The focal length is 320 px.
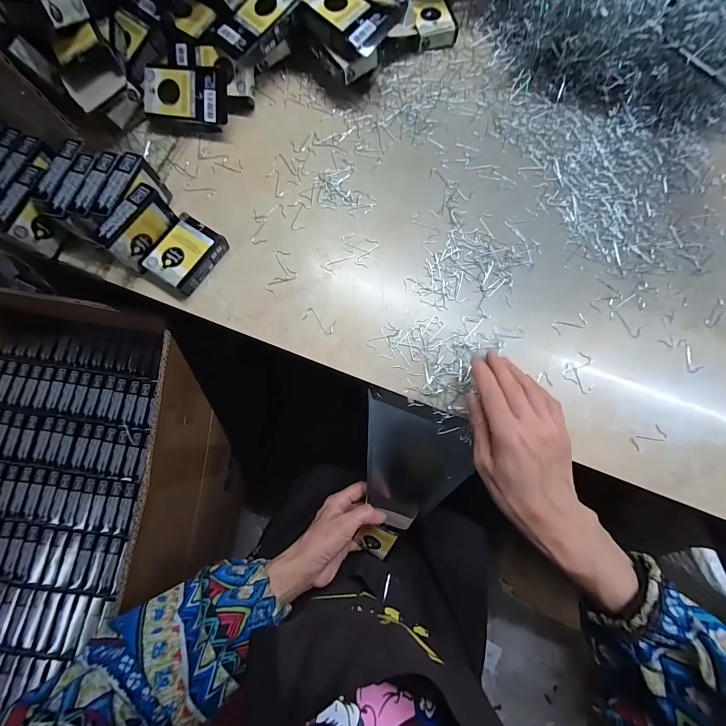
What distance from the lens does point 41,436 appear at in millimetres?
486

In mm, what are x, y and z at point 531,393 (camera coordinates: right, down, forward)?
(148, 27, 287)

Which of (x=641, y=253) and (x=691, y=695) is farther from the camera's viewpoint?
(x=641, y=253)

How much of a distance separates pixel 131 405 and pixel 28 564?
24.6cm

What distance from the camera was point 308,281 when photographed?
351mm

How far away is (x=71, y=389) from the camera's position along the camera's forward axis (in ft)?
1.621

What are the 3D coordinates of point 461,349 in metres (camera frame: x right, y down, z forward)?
(0.102, -0.014, 0.335)

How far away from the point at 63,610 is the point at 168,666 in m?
0.319

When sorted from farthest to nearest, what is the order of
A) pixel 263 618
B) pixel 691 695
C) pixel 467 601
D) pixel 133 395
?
pixel 133 395 > pixel 467 601 > pixel 263 618 > pixel 691 695

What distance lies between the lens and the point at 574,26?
0.351 meters

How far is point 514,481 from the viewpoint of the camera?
25.2 cm

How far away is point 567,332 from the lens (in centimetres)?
34.1

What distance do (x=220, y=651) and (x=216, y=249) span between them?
37.2 centimetres

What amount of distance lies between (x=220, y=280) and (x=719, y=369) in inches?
20.89

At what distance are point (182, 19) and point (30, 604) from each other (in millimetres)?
778

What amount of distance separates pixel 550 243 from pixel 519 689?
1.194 metres

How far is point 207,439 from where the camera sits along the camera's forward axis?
501 millimetres

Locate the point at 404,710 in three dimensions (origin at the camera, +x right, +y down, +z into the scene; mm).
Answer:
(31, 256, 239)

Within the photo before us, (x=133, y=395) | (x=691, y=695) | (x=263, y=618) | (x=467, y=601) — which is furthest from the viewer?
(x=133, y=395)

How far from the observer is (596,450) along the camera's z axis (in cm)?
31.5

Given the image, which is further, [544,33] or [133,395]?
[133,395]

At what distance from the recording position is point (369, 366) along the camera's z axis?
1.097 feet

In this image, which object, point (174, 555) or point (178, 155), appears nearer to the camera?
point (178, 155)
